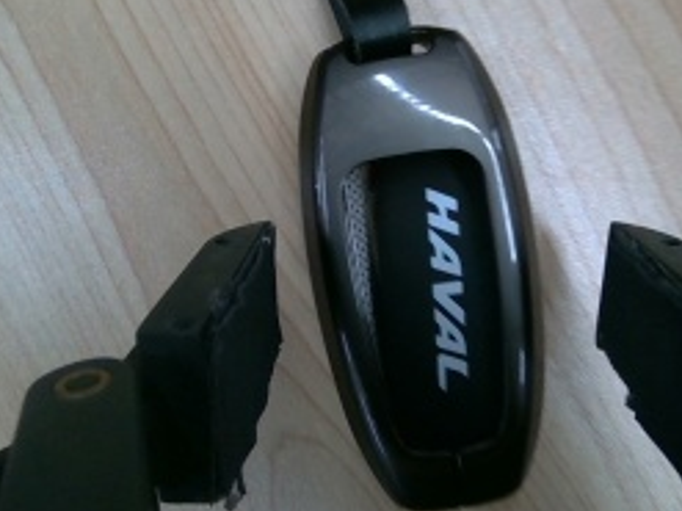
Quick check: how far is pixel 531,122 from the fob at pixel 421,261 (inches)? Tell me briefly.
Answer:
Pixel 531,122 and the fob at pixel 421,261 sit about 1.6 in from each other.
Depth to the fob at pixel 421,261, please. (Unit: inches) Tell me briefly.
Answer:
In camera coordinates, the fob at pixel 421,261 has a depth of 4.2 in.
Tell me how far it is between pixel 564,183 and pixel 346,440. (Unit: inches) Tell me briefly.
Answer:
Straight-line distance, pixel 564,183 to pixel 346,440: 2.7 in.
What's the depth of pixel 346,440 in this frame (inches)? Tell me briefly.
Answer:
Pixel 346,440 is at a depth of 5.0 in.
